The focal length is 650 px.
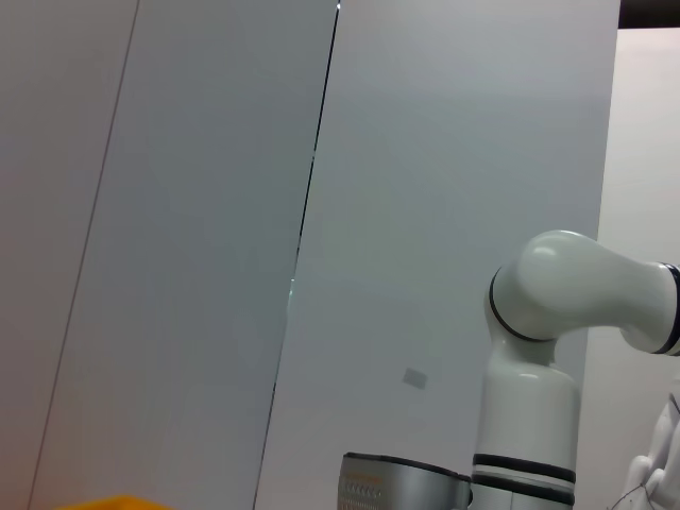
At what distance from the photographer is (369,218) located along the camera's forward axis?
2.957 feet

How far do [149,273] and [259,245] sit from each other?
211 millimetres

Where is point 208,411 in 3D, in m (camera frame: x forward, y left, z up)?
(0.757, 0.145, -0.179)

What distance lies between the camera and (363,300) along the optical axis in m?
0.884

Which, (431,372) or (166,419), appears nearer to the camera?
(166,419)

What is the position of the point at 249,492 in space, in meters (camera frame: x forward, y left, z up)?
(0.869, 0.112, -0.312)

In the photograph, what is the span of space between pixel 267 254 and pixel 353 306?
14.0 cm

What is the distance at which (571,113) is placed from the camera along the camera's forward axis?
844 mm

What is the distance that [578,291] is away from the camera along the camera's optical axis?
45.3 cm

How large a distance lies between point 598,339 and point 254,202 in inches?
80.78

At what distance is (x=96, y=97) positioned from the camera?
21.95 inches

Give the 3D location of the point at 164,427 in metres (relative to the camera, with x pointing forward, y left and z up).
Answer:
(0.683, 0.177, -0.178)

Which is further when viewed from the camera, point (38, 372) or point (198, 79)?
point (198, 79)

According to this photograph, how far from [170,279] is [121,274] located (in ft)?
0.233

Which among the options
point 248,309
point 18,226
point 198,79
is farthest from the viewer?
point 248,309

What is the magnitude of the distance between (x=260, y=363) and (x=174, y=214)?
279 millimetres

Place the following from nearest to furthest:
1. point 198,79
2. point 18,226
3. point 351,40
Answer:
point 18,226 < point 198,79 < point 351,40

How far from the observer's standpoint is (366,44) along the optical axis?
951mm

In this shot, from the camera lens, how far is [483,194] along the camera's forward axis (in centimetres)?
85.9

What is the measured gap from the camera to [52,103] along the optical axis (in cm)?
51.7

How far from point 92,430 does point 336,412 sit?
361mm

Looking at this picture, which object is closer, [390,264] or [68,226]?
[68,226]

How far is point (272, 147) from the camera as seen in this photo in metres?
0.833
